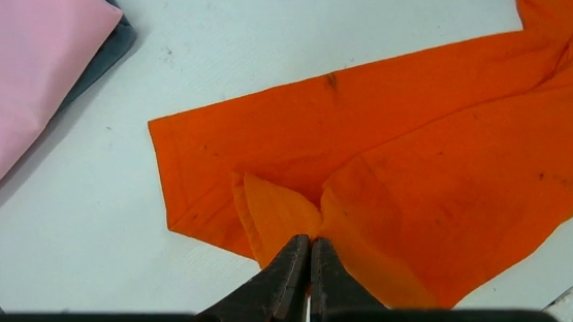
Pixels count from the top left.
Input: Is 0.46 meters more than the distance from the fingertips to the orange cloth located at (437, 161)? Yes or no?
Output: yes
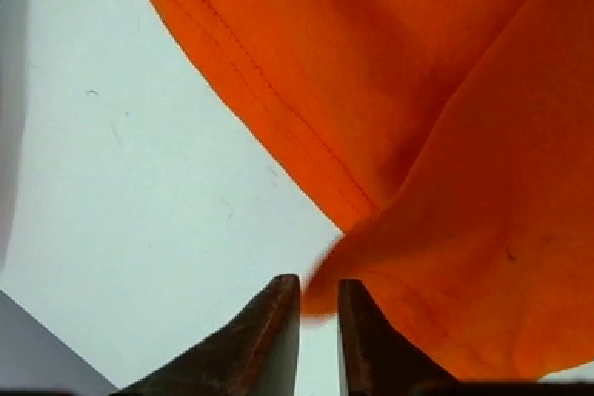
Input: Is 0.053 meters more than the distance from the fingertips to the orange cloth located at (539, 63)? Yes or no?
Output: no
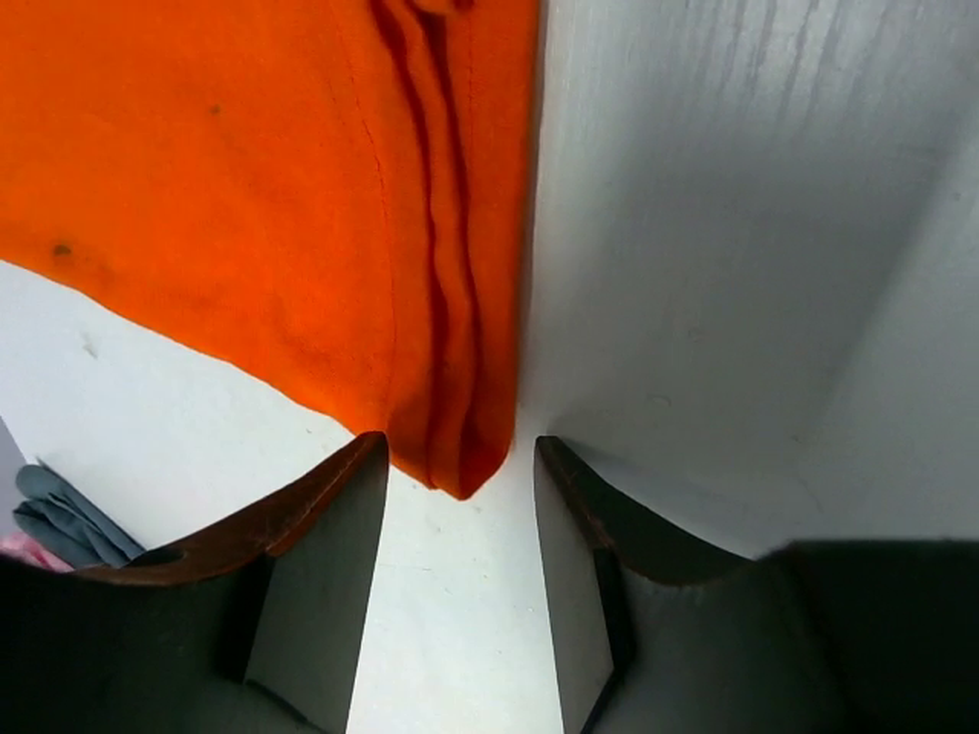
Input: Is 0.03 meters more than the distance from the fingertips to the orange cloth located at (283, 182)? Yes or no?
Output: no
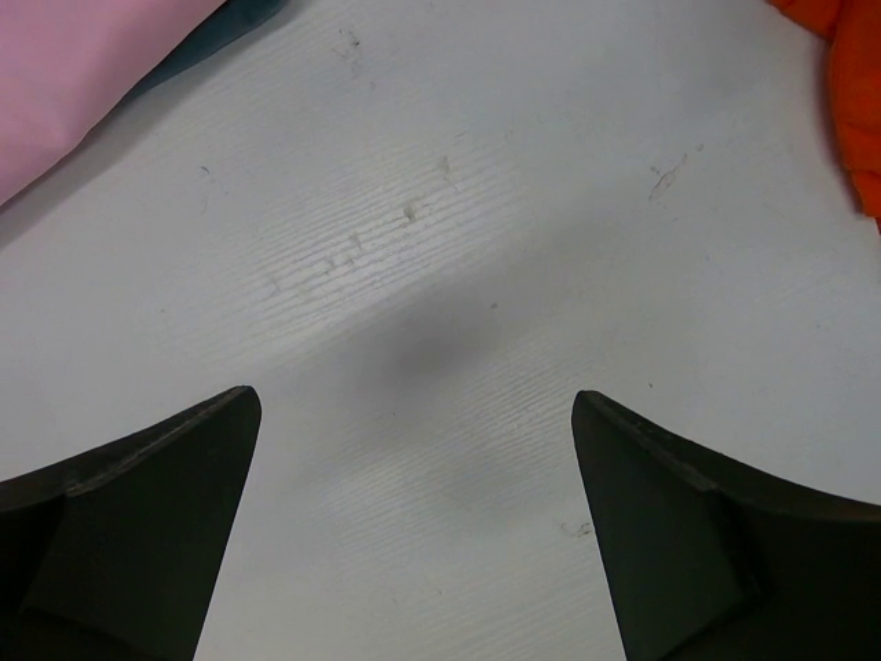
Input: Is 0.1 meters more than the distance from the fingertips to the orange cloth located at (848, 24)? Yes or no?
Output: no
